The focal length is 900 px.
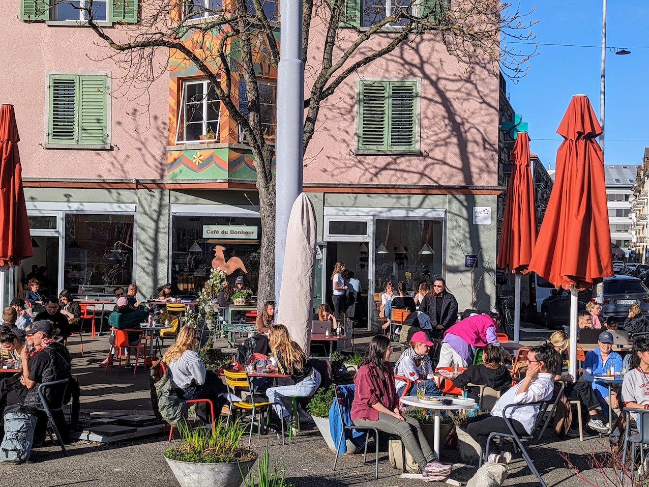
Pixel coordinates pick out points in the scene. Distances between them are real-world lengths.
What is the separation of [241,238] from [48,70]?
6086 millimetres

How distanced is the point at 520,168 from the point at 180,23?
6.56m

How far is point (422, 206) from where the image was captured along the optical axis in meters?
21.4

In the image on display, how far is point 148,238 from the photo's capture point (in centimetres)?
2112

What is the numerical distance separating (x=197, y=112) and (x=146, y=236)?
10.4 ft

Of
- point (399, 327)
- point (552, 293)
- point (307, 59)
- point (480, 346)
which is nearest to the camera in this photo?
point (480, 346)

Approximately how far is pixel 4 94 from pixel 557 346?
14.4m

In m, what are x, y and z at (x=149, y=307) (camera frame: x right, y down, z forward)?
(-3.71, 1.36, 18.86)

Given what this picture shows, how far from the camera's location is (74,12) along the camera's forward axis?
70.0 feet

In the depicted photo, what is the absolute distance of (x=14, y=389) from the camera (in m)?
9.33

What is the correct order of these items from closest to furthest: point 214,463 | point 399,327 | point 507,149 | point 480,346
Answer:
1. point 214,463
2. point 480,346
3. point 399,327
4. point 507,149

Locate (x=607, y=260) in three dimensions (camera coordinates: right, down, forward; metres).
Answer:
(3.57, 0.21, 11.52)

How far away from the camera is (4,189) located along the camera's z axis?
1303 centimetres

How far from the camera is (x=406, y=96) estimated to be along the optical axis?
70.3 feet

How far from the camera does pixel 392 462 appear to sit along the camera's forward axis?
8728mm

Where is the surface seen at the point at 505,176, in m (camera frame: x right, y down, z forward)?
(8.78, -3.26, 43.96)

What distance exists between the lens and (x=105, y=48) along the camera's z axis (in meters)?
21.1

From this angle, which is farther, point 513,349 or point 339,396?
point 513,349

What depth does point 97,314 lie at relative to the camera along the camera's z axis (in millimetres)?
20496

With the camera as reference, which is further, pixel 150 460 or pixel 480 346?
pixel 480 346

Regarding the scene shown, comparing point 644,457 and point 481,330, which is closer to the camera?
point 644,457

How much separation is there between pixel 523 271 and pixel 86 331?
10042 mm

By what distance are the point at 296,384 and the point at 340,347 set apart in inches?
288
